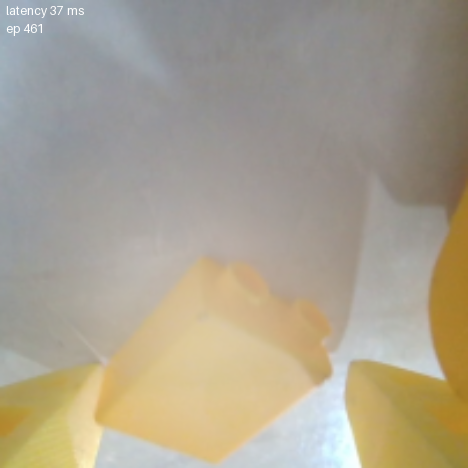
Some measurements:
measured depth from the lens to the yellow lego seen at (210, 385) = 7 cm
